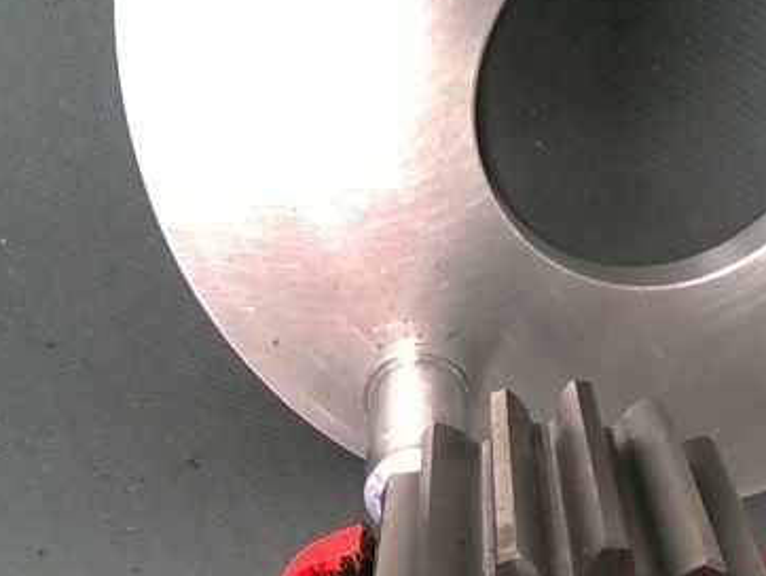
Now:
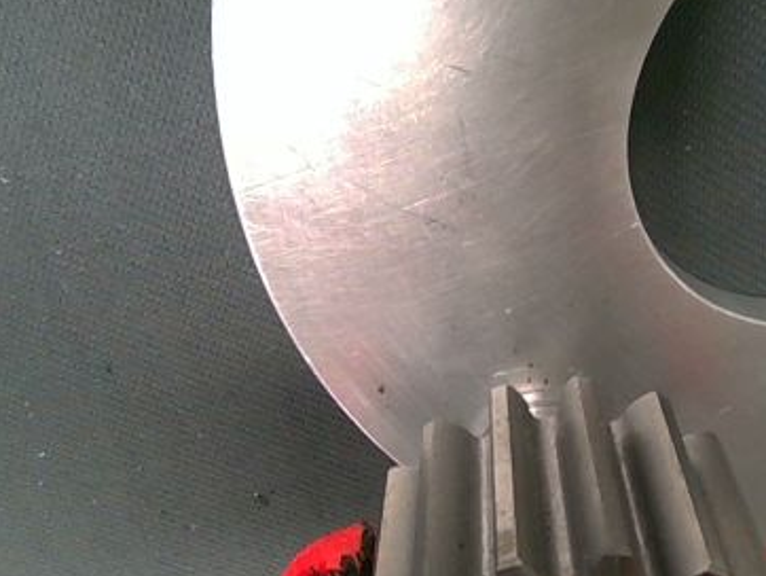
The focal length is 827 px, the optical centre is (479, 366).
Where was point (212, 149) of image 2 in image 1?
[131, 150]
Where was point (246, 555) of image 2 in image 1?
[181, 515]
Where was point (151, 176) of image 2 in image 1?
[80, 174]
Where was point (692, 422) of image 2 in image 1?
[560, 382]
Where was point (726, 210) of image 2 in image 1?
[576, 196]
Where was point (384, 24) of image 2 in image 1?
[263, 42]
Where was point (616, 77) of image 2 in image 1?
[462, 82]
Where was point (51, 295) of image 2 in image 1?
out of view
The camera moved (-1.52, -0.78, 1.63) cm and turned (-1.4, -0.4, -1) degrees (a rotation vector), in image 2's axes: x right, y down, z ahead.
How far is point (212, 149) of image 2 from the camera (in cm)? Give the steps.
Match in image 1: (131, 150)
Lens distortion: small
Corrected for the turn = (131, 150) rotated by (1.4, 0.4, 1) degrees = (139, 123)
Parallax in x = 139 − 212 = -73 px
Pixels from centre = 139 − 479 = -340 px
Depth = (focal length × move right − pixels from centre × move ahead) ÷ parallax = (827 × (-1.52) − (-340) × 1.63) ÷ (-73) = (-1257.04 − (-554.2)) ÷ (-73) = -702.84 ÷ (-73) = 9.6 cm
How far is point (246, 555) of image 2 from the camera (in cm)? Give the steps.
Match in image 1: (181, 515)
Lens distortion: small
Corrected for the turn = (181, 515) rotated by (1.4, 0.4, 1) degrees = (186, 489)
Parallax in y = 489 − 555 = -66 px
Pixels from centre = 489 − 366 = 123 px
Depth = (focal length × move down − pixels from centre × move ahead) ÷ parallax = (827 × (-0.78) − 123 × 1.63) ÷ (-66) = (-645.06 − 200.49) ÷ (-66) = -845.55 ÷ (-66) = 12.8 cm
